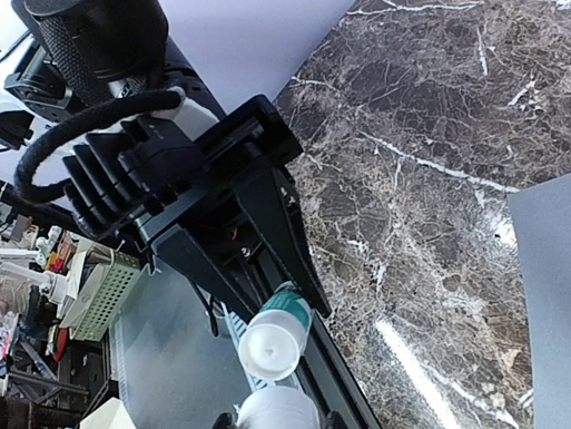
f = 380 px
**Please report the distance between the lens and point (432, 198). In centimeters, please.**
about 35.8 cm

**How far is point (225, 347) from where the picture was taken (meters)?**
about 0.493 m

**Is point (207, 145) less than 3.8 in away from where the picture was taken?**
no

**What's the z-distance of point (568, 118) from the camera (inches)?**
about 10.8 in

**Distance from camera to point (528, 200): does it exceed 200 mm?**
yes

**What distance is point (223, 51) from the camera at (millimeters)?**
about 641 mm

